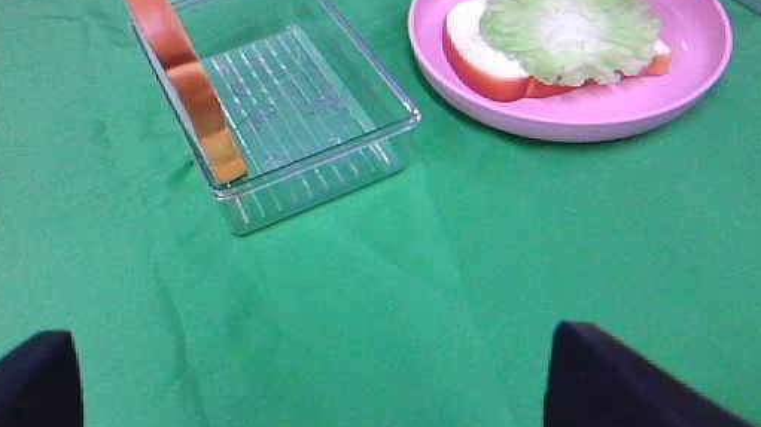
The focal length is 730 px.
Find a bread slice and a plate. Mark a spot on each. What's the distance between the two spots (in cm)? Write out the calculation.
Bread slice: pixel (495, 75), depth ≈ 48.5 cm
Plate: pixel (623, 109), depth ≈ 48.4 cm
Difference across the image ≈ 8.6 cm
Depth difference = 48.5 − 48.4 = 0.1 cm
Straight-line distance = √(difference across the image² + depth difference²) = √(8.6² + 0.1²) = 8.6 cm
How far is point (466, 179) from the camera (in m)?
0.461
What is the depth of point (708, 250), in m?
0.414
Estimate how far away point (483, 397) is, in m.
0.369
